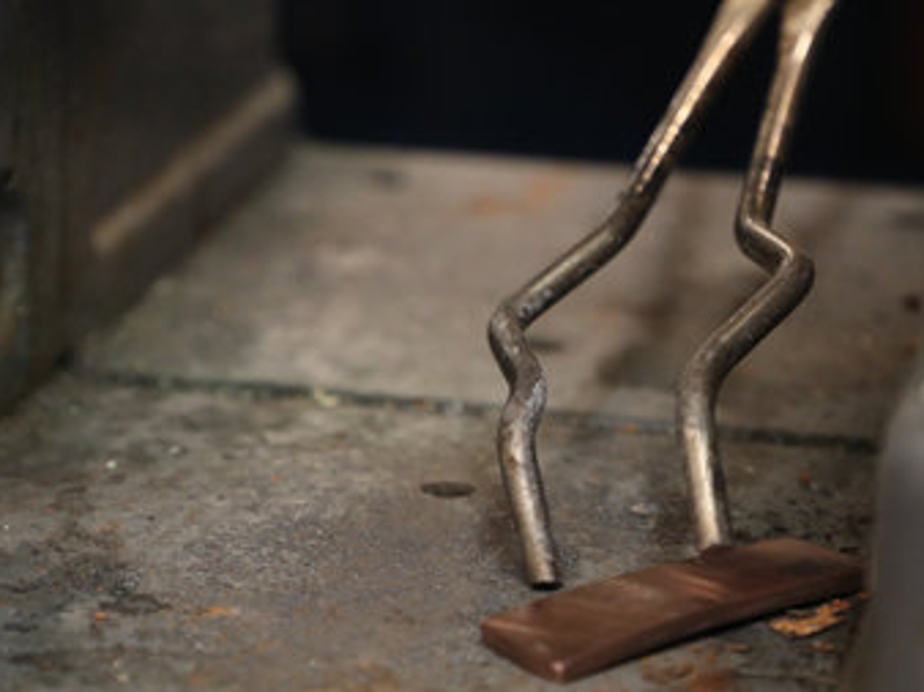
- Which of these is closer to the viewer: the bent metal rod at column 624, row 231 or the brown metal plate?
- the brown metal plate
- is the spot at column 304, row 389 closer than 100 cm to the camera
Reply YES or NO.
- YES
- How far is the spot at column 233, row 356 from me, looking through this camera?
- about 44.7 cm
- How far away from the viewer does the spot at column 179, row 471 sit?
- about 39.8 cm
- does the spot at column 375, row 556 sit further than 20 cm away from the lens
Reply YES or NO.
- YES
